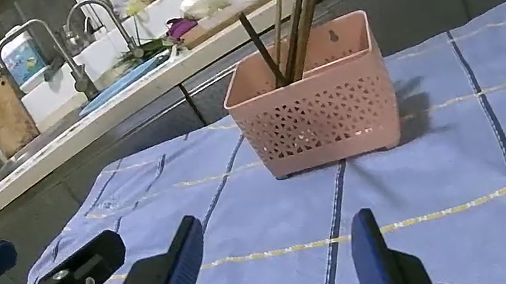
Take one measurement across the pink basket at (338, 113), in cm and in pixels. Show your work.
Actual span ≈ 16.1 cm
Opposite edges: (240, 130), (387, 73)
Span in pixels = sqrt((387 - 240)^2 + (130 - 73)^2) = 158 px
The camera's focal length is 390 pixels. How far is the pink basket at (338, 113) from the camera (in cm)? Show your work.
Distance from the camera = focal length * actual span / span in pixels = 390 * 16.1 / 158 = 39.7 cm
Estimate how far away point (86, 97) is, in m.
1.157
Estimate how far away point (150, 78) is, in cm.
84.6
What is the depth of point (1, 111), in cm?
120.4
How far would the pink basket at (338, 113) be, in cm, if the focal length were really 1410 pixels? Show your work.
Distance from the camera = focal length * actual span / span in pixels = 1410 * 16.1 / 158 = 143.7 cm
